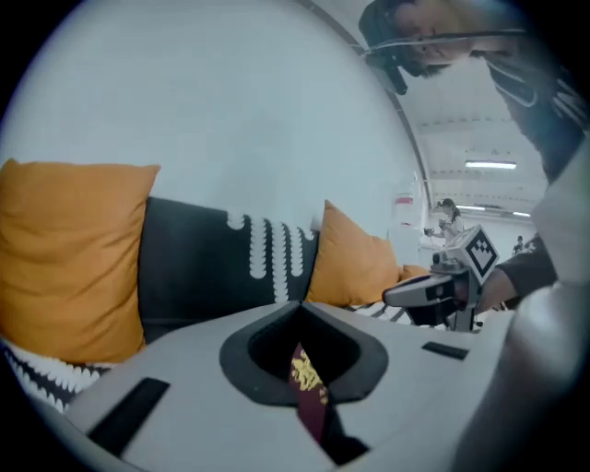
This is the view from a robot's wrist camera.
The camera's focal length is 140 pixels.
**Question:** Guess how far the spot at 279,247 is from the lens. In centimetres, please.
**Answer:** roughly 43.1 cm

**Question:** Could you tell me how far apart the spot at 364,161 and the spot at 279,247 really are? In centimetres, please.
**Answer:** roughly 88.0 cm

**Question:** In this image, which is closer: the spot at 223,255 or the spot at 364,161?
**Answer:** the spot at 223,255

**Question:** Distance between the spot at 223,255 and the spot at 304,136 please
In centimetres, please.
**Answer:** roughly 59.0 cm

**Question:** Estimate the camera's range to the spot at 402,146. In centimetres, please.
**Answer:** roughly 144.9 cm

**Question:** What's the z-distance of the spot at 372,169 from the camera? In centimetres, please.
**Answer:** roughly 93.8 cm

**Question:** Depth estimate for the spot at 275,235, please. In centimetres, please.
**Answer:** roughly 42.8 cm

